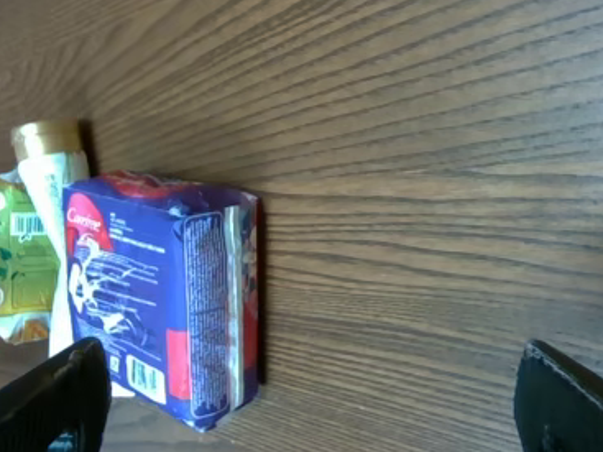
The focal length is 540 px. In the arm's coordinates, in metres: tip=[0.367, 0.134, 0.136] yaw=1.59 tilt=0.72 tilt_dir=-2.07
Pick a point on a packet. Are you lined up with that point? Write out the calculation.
Packet: at (161, 268)
Going straight down, the gripper lands at: (533, 234)
Error right in the picture ≈ -0.163 m
Error up in the picture ≈ -0.031 m
Picture right, in the arm's axes = (cos(yaw), sin(yaw)) = (cos(1.59), sin(1.59)) = (-0.019, 1.000)
Picture up, in the arm's axes = (-sin(yaw), cos(yaw)) = (-1.000, -0.019)
Move = error right × picture right + error up × picture up = -0.163 × (-0.019, 1.000) + (-0.031) × (-1.000, -0.019) = (0.034, -0.162) m
New position = tip + move = (0.367, 0.134) + (0.034, -0.162) = (0.401, -0.028) m
Distance to move = √(0.034² + (-0.162)²) = 0.166 m
Lined up (within 0.02 m)? 0.166 ≥ 0.02, so no
